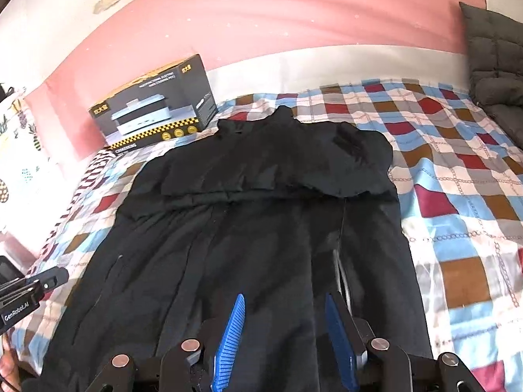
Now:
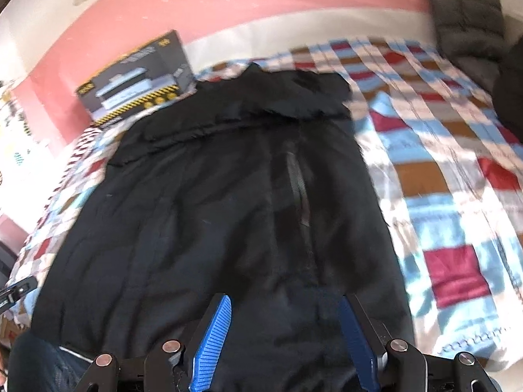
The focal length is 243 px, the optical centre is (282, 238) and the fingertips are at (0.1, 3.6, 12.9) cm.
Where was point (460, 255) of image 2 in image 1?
[491, 372]
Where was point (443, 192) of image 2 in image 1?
[485, 301]
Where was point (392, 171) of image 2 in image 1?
[437, 273]
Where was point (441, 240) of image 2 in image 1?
[477, 359]
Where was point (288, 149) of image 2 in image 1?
[332, 246]
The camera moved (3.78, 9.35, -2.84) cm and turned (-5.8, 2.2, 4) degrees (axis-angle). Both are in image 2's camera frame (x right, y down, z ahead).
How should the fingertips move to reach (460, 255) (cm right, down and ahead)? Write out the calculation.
Same point in image 1: (491, 372)
Lens distortion: too large to triangulate
Estimated depth ≈ 20.2 cm
Right of the camera ≈ 18.4 cm
Down from the camera ≈ 1.7 cm
Offset = (right, down, depth) − fingertips = (18.4, 1.7, 20.2) − (0.1, 3.6, 12.9) = (18.3, -1.9, 7.3) cm
If I closed now, would that point be between the fingertips? no
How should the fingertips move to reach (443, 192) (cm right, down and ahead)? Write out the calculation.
Same point in image 1: (485, 301)
Lens distortion: too large to triangulate
Estimated depth ≈ 25.2 cm
Right of the camera ≈ 20.1 cm
Down from the camera ≈ -5.8 cm
Offset = (right, down, depth) − fingertips = (20.1, -5.8, 25.2) − (0.1, 3.6, 12.9) = (20.0, -9.4, 12.3) cm
If I closed now, would that point be between the fingertips? no
